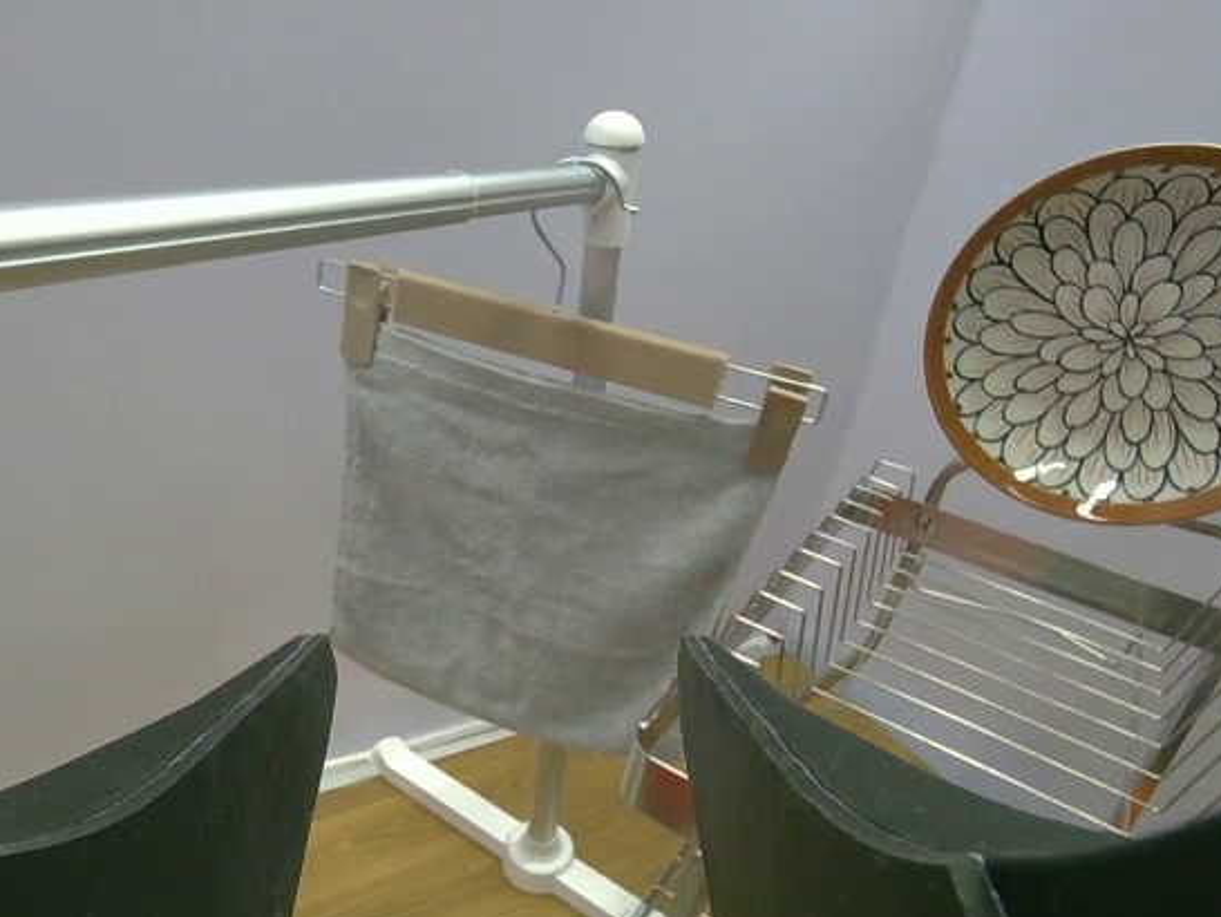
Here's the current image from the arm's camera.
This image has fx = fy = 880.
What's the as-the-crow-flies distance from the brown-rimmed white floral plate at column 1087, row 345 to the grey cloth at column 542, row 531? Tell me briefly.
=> approx 13.0 inches
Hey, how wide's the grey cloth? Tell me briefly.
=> Maybe 9.4 inches.
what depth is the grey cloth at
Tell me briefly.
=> 20.3 inches.
